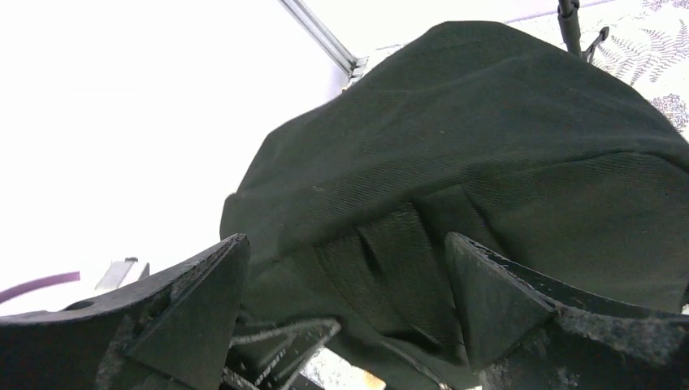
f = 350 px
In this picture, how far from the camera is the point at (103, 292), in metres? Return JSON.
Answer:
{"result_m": 0.211}
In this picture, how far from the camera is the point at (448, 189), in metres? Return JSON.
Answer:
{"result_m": 0.160}
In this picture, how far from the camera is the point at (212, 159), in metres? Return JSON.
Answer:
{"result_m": 0.674}
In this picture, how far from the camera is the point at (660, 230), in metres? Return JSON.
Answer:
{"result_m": 0.155}
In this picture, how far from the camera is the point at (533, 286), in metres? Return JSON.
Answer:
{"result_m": 0.086}
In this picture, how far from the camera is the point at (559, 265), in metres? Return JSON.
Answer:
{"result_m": 0.169}
